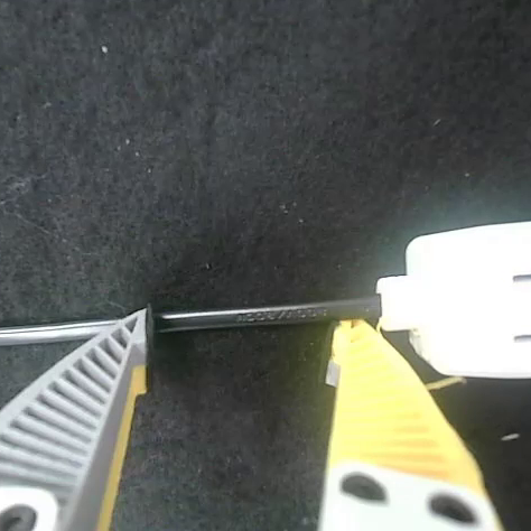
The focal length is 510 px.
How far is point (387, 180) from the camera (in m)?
0.114
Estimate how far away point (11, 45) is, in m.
0.115
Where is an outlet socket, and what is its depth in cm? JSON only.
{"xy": [491, 297], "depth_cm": 9.5}
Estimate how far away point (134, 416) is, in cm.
12.8
